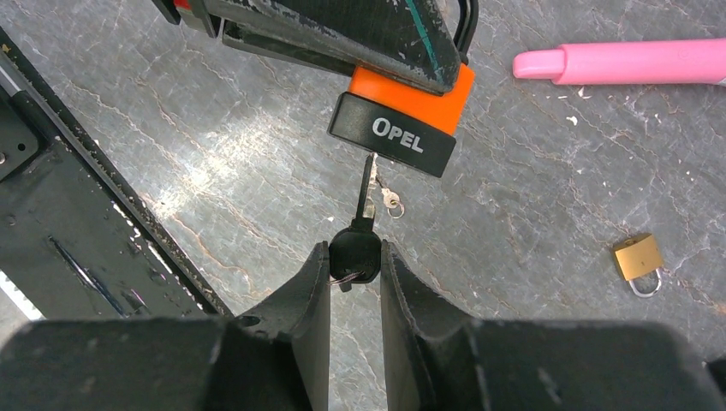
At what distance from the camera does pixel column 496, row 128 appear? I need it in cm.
Looks like 32.6cm.
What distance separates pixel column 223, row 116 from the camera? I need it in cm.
Around 32.0cm.
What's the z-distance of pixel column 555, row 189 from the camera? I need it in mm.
It's 332mm away.
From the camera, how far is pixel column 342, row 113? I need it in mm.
Depth: 127mm.
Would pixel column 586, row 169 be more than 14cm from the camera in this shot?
Yes
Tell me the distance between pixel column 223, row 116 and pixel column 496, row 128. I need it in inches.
approx 9.4in
